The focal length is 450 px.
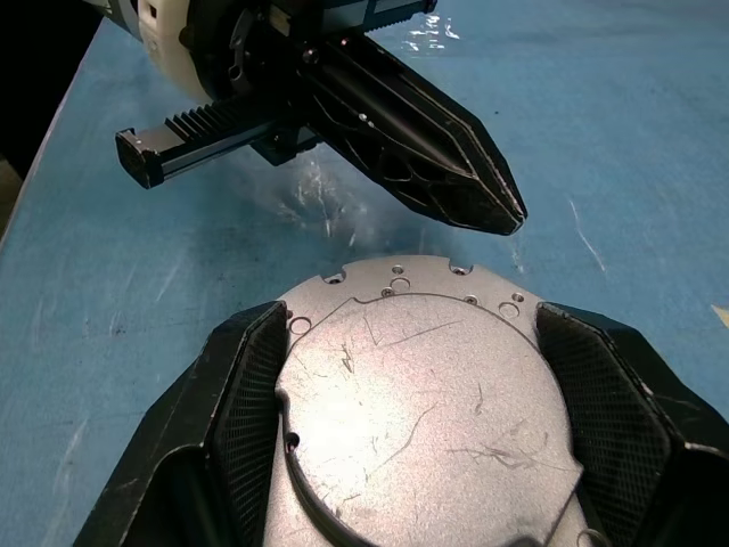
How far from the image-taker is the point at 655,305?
0.564 feet

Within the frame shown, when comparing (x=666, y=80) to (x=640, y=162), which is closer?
(x=640, y=162)

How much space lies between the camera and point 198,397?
0.07 m

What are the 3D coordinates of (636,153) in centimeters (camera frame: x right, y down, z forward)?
(14.6, -6.6, 23.4)

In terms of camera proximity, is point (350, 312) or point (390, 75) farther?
point (390, 75)

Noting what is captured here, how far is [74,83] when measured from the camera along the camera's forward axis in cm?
25.1

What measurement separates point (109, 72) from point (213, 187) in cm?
12.6

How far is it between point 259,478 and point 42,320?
0.432ft

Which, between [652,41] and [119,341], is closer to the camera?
[119,341]

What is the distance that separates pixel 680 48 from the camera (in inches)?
12.41

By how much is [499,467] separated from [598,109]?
256 mm

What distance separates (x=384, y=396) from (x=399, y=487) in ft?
0.05

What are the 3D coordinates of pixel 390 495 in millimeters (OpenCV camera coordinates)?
(5, 35, 71)

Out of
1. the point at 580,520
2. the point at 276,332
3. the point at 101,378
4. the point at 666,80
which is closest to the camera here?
the point at 580,520

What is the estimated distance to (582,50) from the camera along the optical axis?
306mm

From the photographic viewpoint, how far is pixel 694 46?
1.042 ft

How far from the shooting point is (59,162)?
213mm

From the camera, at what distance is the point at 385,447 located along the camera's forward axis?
0.08m

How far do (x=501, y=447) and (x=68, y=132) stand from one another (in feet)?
0.83

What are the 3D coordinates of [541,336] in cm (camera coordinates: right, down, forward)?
(3.9, 1.3, 9.7)

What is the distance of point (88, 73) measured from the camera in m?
0.26

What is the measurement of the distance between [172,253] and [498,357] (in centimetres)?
14.1

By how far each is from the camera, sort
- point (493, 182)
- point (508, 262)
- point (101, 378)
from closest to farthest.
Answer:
point (493, 182), point (101, 378), point (508, 262)
